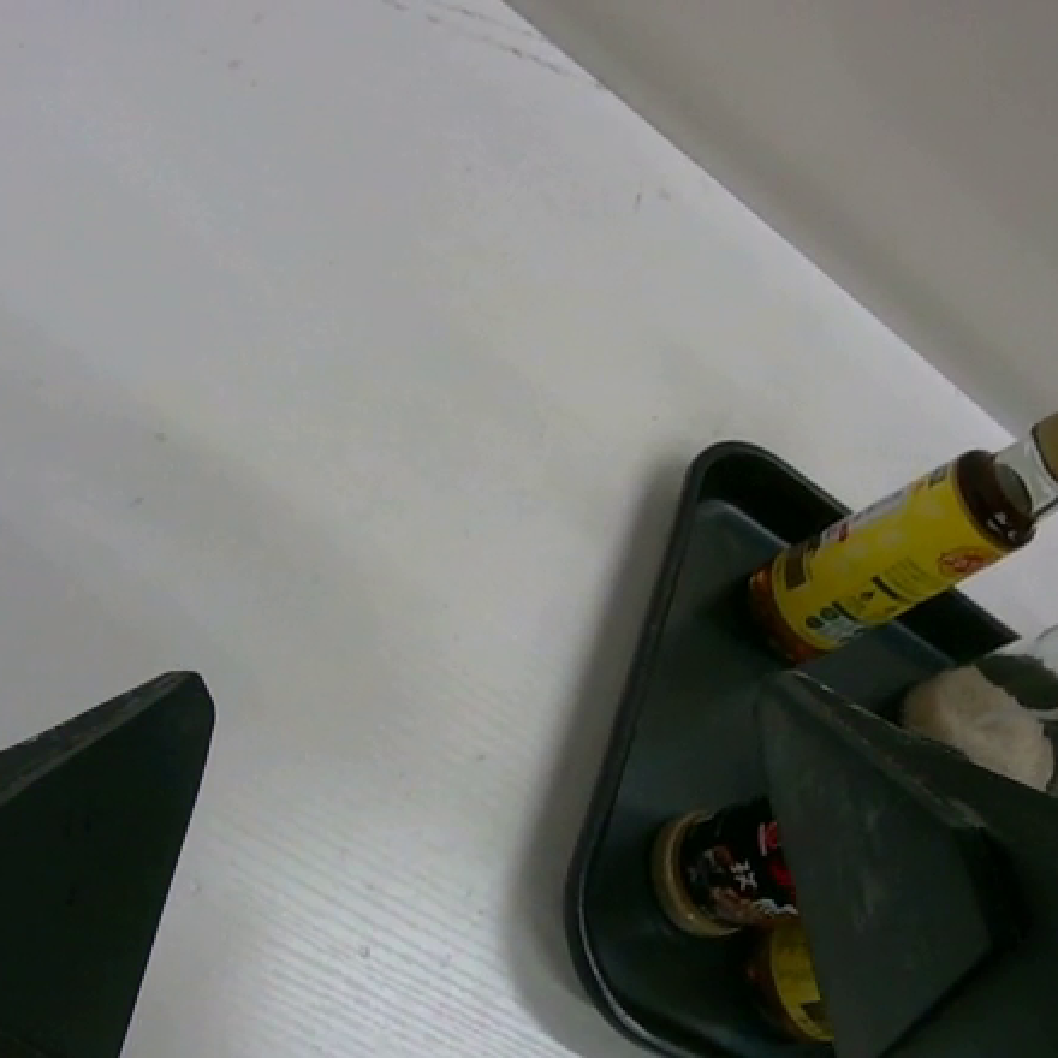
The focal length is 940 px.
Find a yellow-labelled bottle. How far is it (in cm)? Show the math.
Position in the image: (907, 547)
Opposite edges: (933, 473), (983, 566)
Apparent span = sqrt((983 - 933)^2 + (566 - 473)^2) = 106 px
Actual span: about 3.5 cm
Distance = focal length * actual span / apparent span = 940 * 3.5 / 106 = 31.0 cm
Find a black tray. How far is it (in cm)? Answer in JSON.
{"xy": [684, 751], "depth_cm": 34.0}
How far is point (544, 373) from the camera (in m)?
0.38
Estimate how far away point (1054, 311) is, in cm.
52.4
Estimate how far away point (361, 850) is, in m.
0.27
